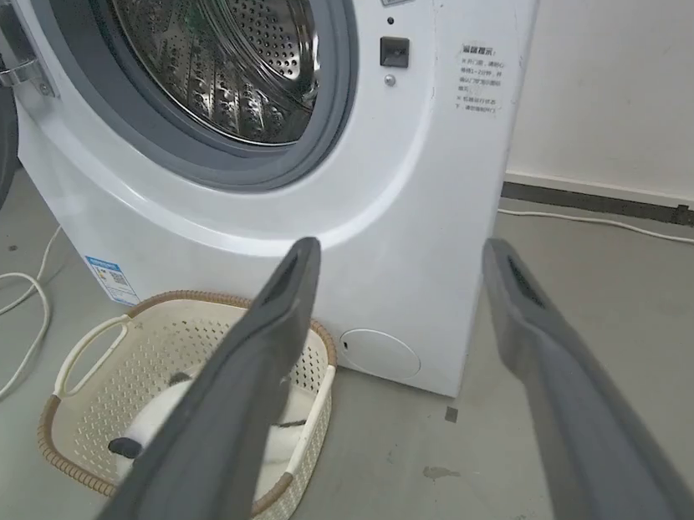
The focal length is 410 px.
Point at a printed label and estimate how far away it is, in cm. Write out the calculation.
Location: (482, 68)
Endpoints: (459, 76), (502, 80)
Span in the image = sqrt((502 - 459)**2 + (80 - 76)**2) = 43 px
Real span ~ 3.3 cm
Distance = focal length * real span / span in the image = 410 * 3.3 / 43 = 31.5 cm
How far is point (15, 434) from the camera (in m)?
0.60
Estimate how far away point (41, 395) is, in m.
0.65
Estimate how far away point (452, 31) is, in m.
0.31
